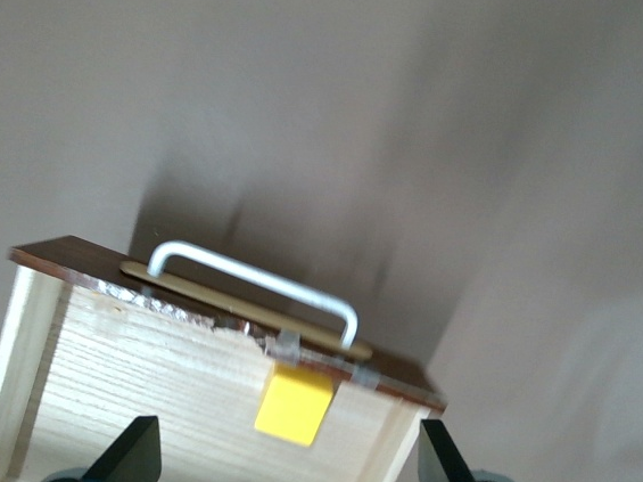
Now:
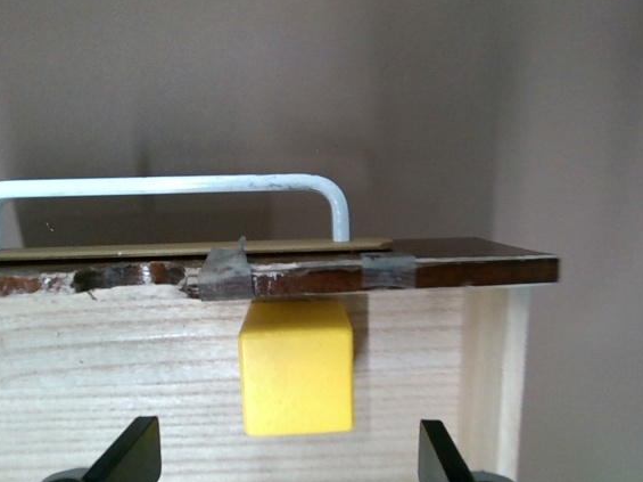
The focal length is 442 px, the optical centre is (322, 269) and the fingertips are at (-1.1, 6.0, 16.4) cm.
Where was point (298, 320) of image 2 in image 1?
[307, 379]
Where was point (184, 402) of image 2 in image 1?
[214, 390]
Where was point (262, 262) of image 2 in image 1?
[305, 347]
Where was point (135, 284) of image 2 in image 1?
[236, 331]
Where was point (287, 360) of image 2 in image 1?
[292, 398]
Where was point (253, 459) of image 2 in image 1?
[238, 437]
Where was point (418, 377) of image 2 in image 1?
[354, 426]
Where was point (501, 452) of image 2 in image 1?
out of view
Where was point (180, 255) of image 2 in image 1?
[264, 324]
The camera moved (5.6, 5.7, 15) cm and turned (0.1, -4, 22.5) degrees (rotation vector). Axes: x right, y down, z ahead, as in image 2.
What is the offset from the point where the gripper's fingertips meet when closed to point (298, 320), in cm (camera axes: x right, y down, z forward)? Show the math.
Match in image 1: (307, 379)
Lens distortion: small
Corrected for the turn = (307, 379) rotated by (-0.1, 4, -22.5) degrees = (381, 372)
Disparity in x = 381 - 298 = 83 px
Pixels from centre = 381 - 322 = 59 px
Depth = (focal length * move right - pixels from centre * move ahead) / disparity = (442 * 5.6 - 59 * 15) / 83 = (2475.2 - 885) / 83 = 1590.2 / 83 = 19.2 cm
Right of the camera = (x - centre x) * depth / focal length = (298 - 322) * 19.2 / 442 = -1.0 cm
Down from the camera = (y - centre y) * depth / focal length = (320 - 269) * 19.2 / 442 = 2.2 cm
Offset = (right, down, depth) - fingertips = (-1.0, 2.2, 19.2) - (-1.1, 6.0, 16.4) = (0.1, -3.8, 2.8) cm
Between the fingers? no
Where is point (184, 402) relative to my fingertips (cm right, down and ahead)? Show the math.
Match in image 1: (214, 390)
Lens distortion: small
Corrected for the turn = (214, 390) rotated by (-0.1, 4, -22.5) degrees = (299, 415)
Disparity in x = 299 - 184 = 115 px
Pixels from centre = 299 - 322 = -23 px
Depth = (focal length * move right - pixels from centre * move ahead) / disparity = (442 * 5.6 - (-23) * 15) / 115 = (2475.2 - (-345)) / 115 = 2820.2 / 115 = 24.5 cm
Right of the camera = (x - centre x) * depth / focal length = (184 - 322) * 24.5 / 442 = -7.6 cm
Down from the camera = (y - centre y) * depth / focal length = (402 - 269) * 24.5 / 442 = 7.4 cm
Offset = (right, down, depth) - fingertips = (-7.6, 7.4, 24.5) - (-1.1, 6.0, 16.4) = (-6.5, 1.4, 8.1) cm
Between the fingers? no
